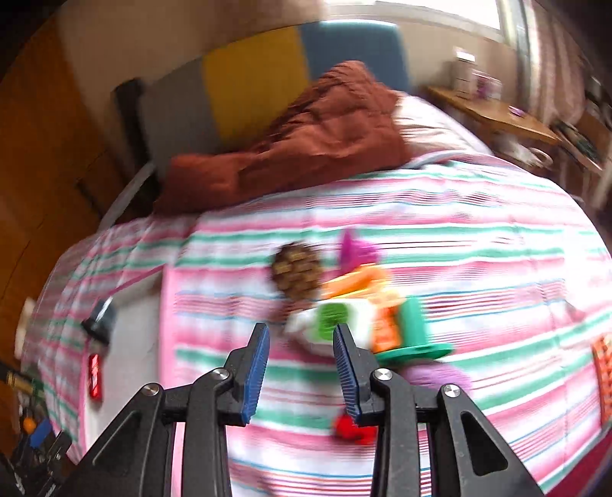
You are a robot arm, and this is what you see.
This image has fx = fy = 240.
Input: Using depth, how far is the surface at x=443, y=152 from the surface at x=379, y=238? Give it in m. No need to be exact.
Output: about 0.28 meters
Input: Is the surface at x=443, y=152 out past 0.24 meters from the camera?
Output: yep
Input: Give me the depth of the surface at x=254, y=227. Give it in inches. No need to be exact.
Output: about 13 inches
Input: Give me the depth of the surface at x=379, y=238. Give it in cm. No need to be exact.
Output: about 29 centimeters
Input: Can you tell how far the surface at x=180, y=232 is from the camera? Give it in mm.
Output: about 385 millimeters
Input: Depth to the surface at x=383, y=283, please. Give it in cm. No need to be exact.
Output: about 23 centimeters
